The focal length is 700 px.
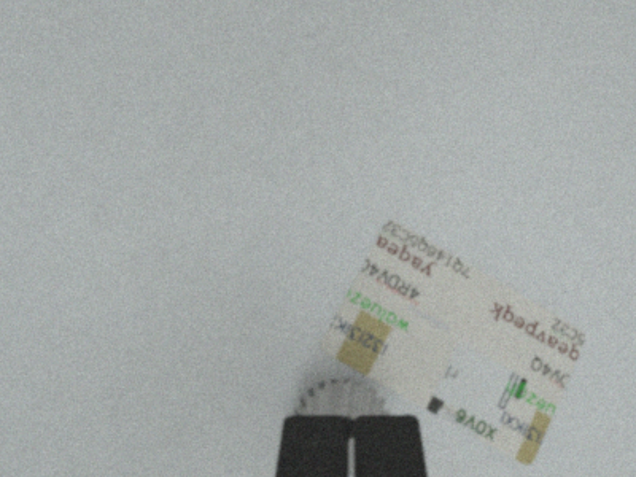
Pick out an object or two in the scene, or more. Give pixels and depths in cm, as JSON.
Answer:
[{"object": "card", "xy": [455, 342], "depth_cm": 24.4}]

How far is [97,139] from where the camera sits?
24.2 cm

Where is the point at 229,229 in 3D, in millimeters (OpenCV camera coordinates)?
(-30, -3, 242)

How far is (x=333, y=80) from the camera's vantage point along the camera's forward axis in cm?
26.0

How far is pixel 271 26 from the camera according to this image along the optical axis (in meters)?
0.262

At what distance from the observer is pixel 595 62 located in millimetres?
281

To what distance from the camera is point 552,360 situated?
248mm

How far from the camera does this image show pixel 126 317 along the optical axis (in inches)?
9.04

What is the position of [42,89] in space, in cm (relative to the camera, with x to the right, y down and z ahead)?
(-9.2, -5.0, 24.3)

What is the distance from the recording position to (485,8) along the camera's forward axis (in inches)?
10.95

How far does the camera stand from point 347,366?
0.237 metres
